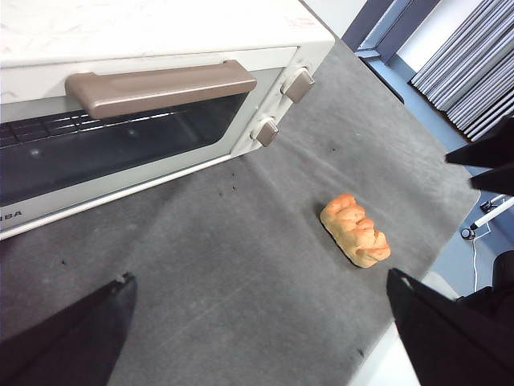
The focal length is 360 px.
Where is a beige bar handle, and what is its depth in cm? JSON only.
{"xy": [161, 86], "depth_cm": 22.5}
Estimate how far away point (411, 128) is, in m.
0.869
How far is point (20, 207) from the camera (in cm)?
27.6
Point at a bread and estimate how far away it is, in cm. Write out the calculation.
Location: (355, 230)
Edge pixels: (330, 202), (378, 261)
Apparent span = sqrt((378 - 330)**2 + (261 - 202)**2) = 76 px
Physical span ~ 10.1 cm
Distance = focal length * physical span / apparent span = 360 * 10.1 / 76 = 47.8 cm
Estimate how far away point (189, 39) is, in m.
0.247
